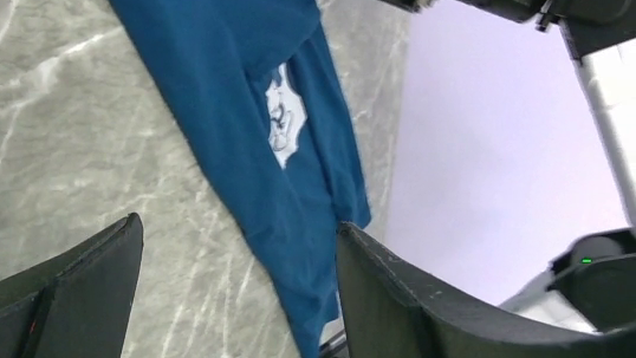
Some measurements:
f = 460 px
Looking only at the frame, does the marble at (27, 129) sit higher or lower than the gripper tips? Higher
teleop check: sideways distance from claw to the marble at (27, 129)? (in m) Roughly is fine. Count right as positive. -0.11
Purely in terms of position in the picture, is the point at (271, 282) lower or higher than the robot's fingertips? Lower
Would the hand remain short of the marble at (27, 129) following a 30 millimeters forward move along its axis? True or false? True
